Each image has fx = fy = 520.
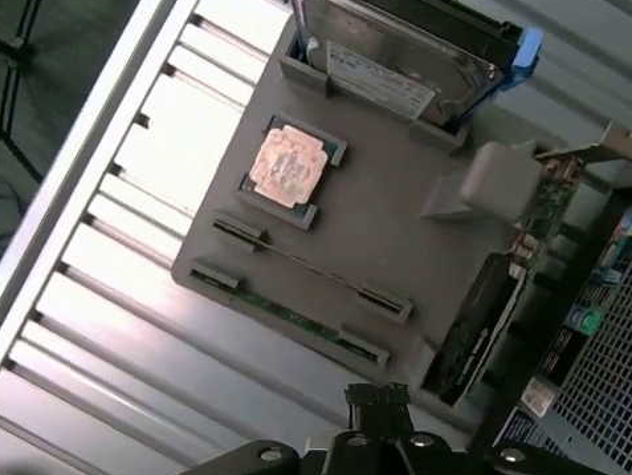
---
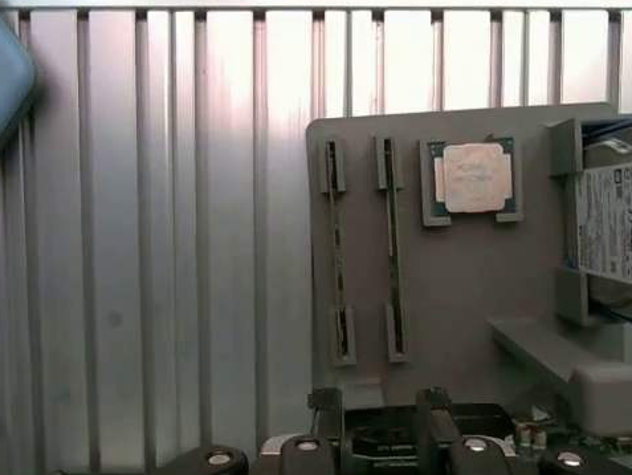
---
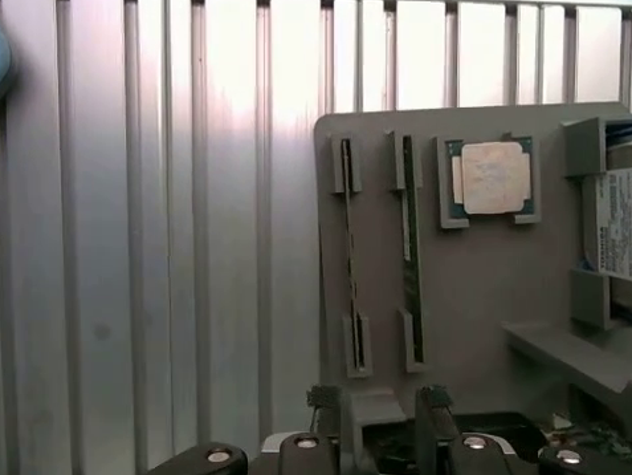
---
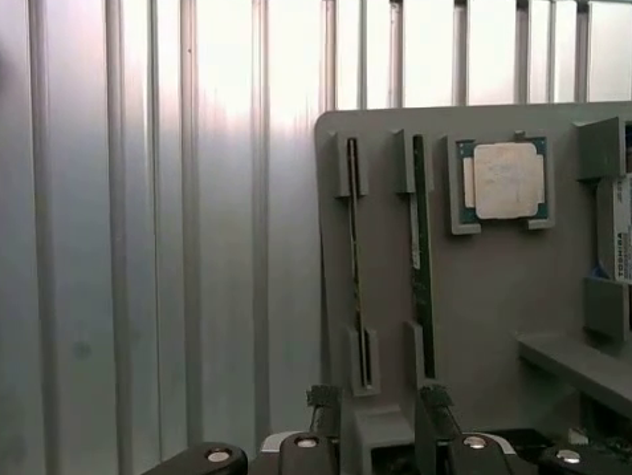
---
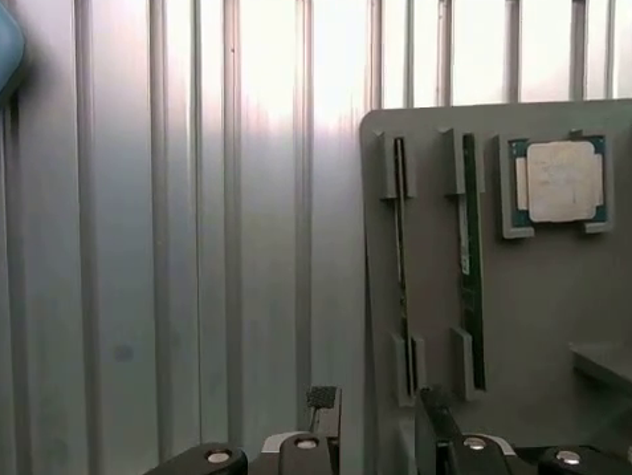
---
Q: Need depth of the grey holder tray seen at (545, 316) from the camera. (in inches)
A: 11.5 in.
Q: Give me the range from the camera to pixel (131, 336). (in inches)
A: 11.7 in.
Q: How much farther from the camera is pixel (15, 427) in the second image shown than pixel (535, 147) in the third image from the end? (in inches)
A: 2.3 in.
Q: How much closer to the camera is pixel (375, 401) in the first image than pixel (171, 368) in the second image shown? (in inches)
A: 9.1 in.
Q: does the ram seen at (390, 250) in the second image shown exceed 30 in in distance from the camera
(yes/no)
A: No.
